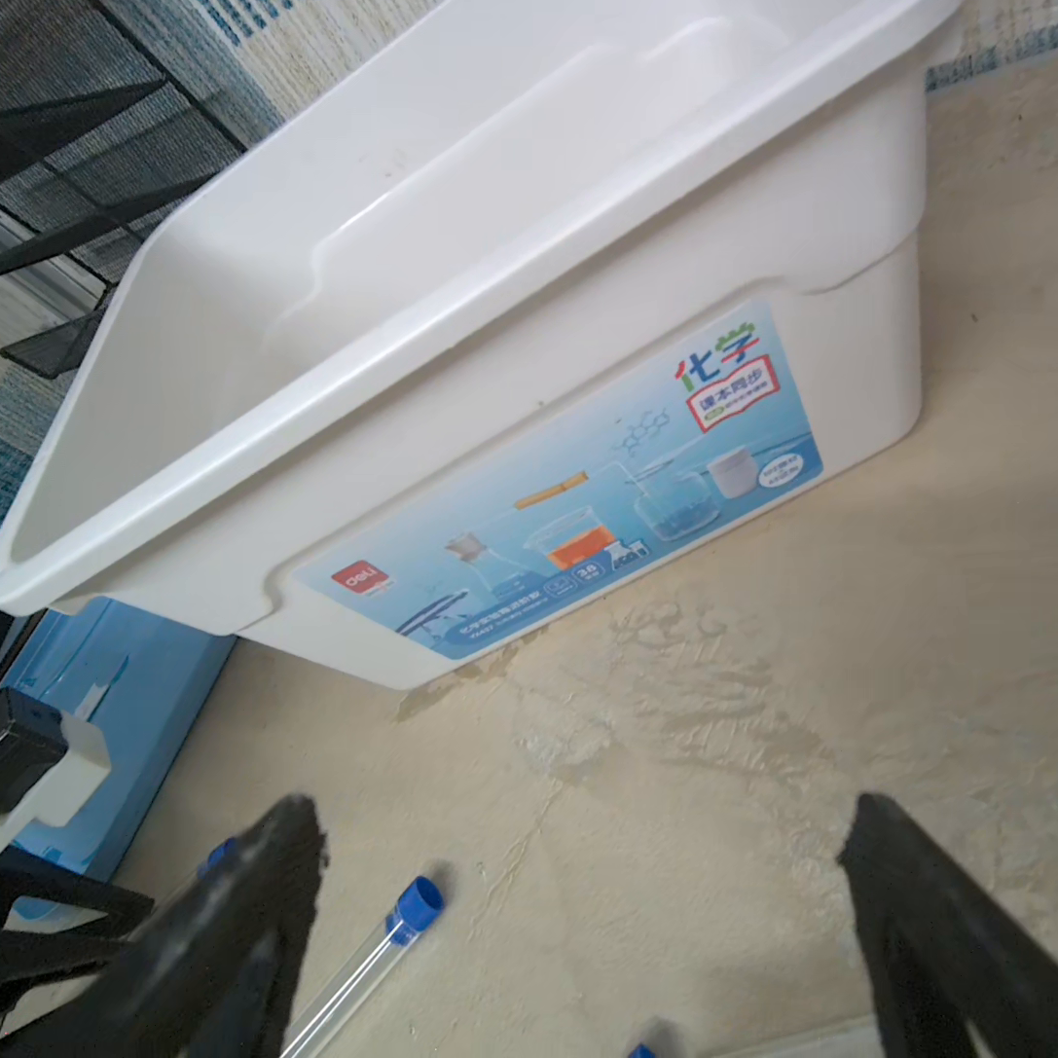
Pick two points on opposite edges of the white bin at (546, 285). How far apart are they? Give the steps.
Real size ≈ 26.8 cm
Edge pixels: (349, 78), (711, 536)
Size in the image = √((711 − 349)² + (536 − 78)²) = 584 px
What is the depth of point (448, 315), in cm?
15.7
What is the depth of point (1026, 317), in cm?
27.5
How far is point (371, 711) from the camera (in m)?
0.336
